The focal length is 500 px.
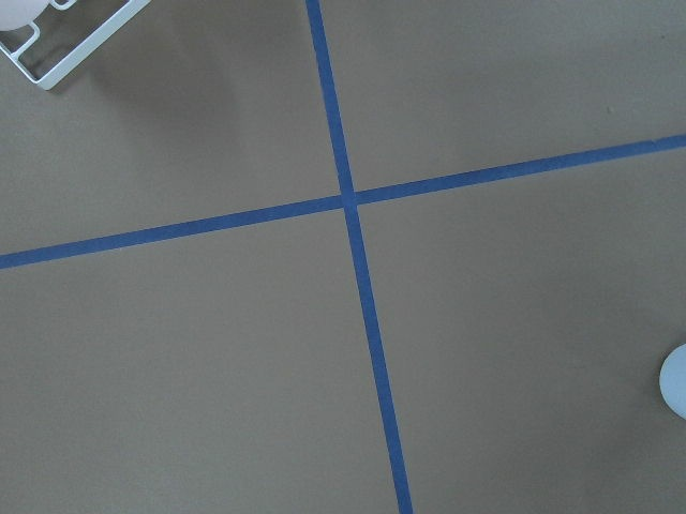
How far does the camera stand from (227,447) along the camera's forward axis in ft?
1.204

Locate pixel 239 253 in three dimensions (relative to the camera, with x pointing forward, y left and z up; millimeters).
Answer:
(369, 77, 5)

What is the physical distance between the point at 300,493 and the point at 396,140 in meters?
0.271

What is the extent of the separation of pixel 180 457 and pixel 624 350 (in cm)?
33.9

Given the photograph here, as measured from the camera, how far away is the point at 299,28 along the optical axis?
1.222ft

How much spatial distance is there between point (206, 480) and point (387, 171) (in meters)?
0.264

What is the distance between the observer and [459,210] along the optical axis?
37.3 cm

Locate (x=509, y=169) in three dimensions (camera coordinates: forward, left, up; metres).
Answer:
(0.374, -0.124, 0.068)

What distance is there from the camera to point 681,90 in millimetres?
378

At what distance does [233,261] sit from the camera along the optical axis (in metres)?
0.369

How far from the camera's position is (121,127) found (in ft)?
1.212

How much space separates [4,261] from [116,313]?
0.091 meters

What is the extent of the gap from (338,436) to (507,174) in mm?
233

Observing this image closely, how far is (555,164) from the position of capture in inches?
14.75

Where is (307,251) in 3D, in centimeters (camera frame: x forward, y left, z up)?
(37.0, 2.7, 0.7)

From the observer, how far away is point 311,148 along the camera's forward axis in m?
0.371

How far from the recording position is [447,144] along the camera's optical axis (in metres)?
0.373

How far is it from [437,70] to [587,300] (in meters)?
0.206
